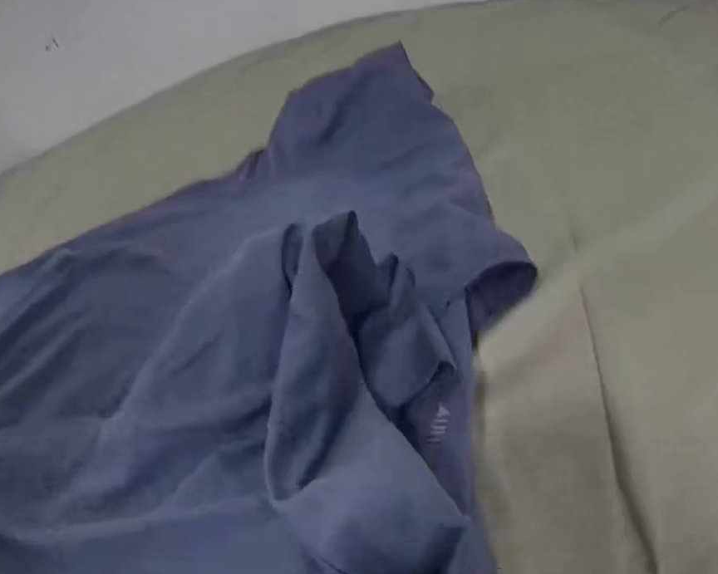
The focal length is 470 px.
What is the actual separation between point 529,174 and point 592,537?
224mm

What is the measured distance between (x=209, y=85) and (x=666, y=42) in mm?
744

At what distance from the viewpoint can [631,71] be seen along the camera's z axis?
1.222ft

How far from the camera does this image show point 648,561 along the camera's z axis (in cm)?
11.6

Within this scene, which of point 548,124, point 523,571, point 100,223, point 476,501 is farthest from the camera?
point 100,223

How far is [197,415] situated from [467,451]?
0.12 meters

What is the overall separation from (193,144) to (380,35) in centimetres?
39.1

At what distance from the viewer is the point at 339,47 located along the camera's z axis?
2.413ft

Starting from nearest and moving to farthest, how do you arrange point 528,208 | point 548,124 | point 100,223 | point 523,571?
point 523,571, point 528,208, point 548,124, point 100,223

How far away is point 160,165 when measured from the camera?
515mm

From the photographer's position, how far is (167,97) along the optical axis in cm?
91.3

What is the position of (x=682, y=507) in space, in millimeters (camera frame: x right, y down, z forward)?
(111, 75, 124)

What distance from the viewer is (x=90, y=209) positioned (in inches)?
19.63

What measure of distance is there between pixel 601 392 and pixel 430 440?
0.238 feet

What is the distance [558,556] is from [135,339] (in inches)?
10.34

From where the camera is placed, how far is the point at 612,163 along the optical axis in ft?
0.89

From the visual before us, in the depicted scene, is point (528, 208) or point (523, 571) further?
point (528, 208)

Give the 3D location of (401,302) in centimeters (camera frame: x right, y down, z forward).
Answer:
(1.8, 0.7, 20.2)

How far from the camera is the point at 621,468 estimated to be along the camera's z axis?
143 mm

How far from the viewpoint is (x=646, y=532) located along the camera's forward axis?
123 mm

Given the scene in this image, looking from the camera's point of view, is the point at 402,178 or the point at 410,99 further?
the point at 410,99

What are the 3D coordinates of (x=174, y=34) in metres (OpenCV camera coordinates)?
(-0.472, -0.624, 1.034)

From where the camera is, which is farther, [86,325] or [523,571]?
[86,325]
